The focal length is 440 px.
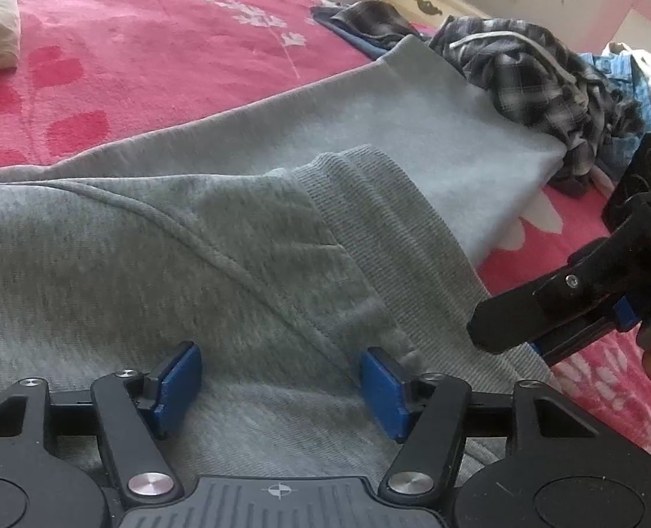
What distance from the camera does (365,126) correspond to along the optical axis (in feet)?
1.138

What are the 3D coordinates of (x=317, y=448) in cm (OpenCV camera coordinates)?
(-0.2, 5.8, 13.1)

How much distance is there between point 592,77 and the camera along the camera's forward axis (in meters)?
0.518

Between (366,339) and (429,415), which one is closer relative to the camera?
(429,415)

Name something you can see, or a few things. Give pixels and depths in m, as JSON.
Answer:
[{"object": "pink blanket", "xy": [139, 45], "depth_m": 0.343}]

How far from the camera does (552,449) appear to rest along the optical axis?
0.068 m

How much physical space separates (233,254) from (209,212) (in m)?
0.018

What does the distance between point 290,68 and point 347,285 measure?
0.325m

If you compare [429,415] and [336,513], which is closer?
[336,513]

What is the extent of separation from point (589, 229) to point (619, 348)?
0.174 m

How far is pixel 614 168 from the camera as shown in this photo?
0.506 meters

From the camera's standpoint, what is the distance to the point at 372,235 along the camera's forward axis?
0.171 meters

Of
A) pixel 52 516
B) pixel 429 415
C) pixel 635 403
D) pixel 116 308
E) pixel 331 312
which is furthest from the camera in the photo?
pixel 635 403

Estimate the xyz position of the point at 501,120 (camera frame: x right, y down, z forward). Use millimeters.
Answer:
(220, -173, 489)

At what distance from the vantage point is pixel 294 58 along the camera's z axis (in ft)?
1.430

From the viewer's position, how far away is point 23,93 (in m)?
0.240

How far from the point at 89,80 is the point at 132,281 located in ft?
0.772

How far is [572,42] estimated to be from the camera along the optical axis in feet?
4.425
